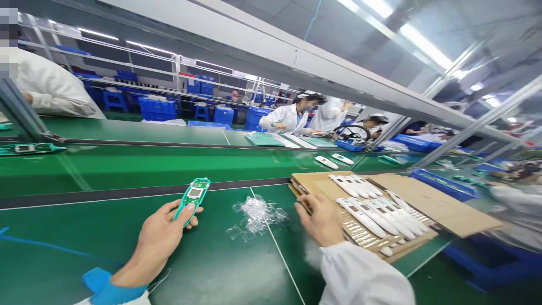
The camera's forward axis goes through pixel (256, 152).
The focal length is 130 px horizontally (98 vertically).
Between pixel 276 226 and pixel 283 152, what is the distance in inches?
51.12

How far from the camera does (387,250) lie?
0.299 m

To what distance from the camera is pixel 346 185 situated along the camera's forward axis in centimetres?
49.0

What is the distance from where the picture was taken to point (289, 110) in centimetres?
123.9

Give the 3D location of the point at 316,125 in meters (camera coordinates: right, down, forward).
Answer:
(0.742, -0.440, 1.613)

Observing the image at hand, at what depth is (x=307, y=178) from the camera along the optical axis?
1.666 ft

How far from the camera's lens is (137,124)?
58.22 inches

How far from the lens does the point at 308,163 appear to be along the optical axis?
1929mm

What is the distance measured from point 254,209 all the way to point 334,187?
307mm

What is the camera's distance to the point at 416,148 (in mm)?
2029

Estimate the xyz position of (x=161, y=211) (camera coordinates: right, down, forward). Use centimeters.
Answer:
(-18.2, 15.1, 25.1)

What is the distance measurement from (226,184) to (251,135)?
59.9 centimetres

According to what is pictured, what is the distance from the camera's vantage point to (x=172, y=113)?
2532 mm

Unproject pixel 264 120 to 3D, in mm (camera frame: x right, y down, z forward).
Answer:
(73, -377, 1181)

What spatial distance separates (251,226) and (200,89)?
255.49 inches

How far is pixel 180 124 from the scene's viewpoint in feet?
6.064
